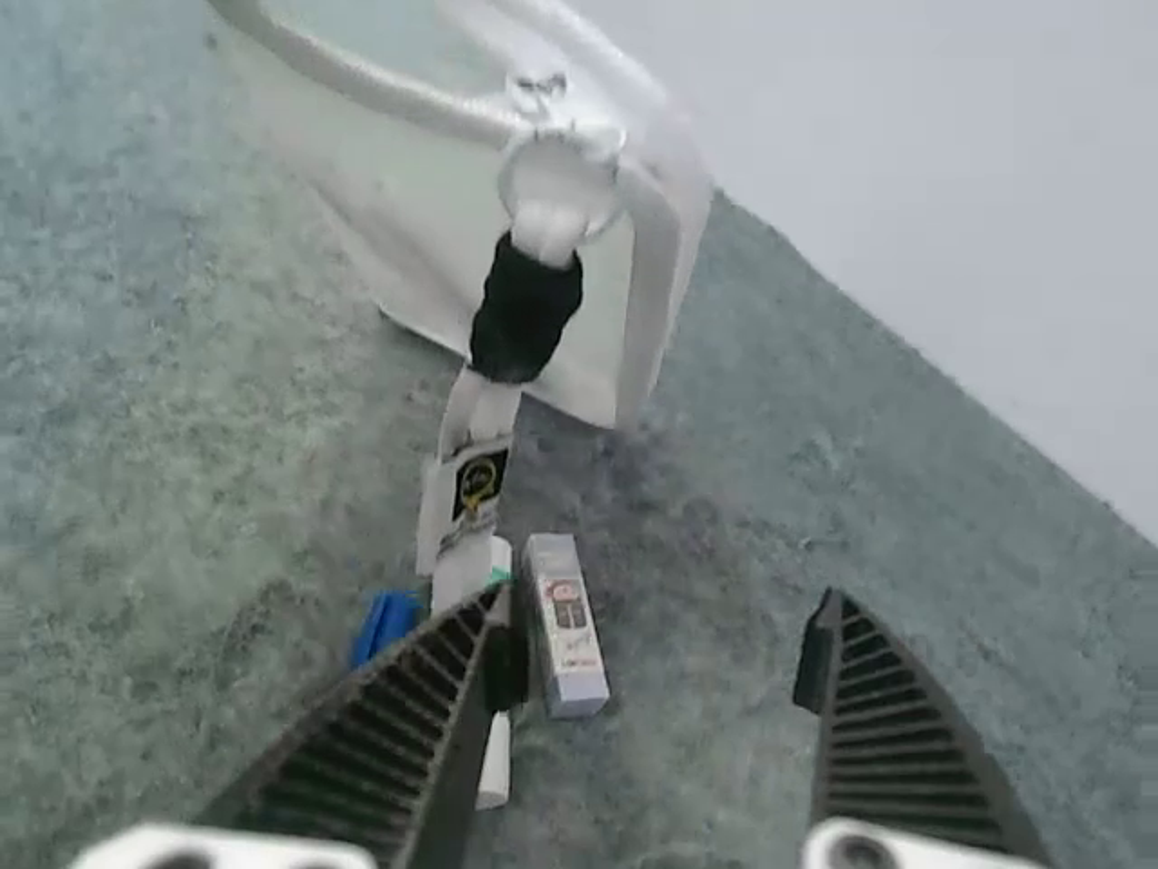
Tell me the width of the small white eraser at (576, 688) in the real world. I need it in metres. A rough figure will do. 0.02 metres or so.
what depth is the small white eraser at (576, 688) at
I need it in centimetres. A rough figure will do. That's 24 centimetres.
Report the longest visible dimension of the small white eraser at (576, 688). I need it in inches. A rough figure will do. close to 2 inches
